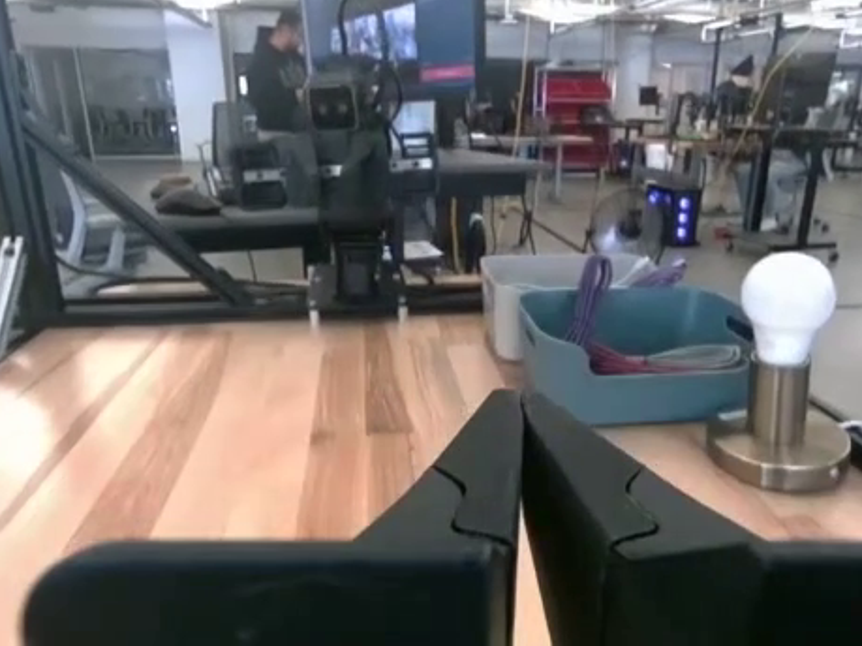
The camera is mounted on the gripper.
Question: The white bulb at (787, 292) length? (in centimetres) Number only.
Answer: 7.6

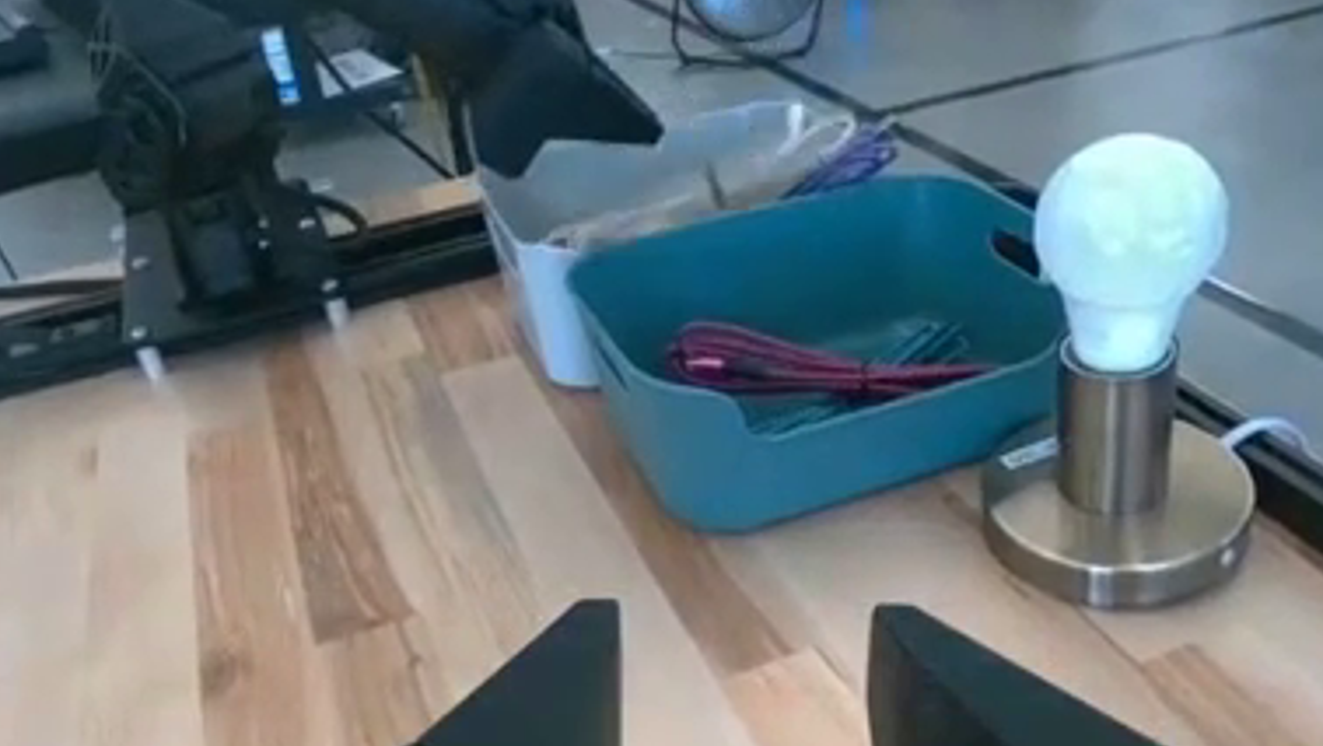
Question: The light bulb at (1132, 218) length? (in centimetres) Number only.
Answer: 7.8

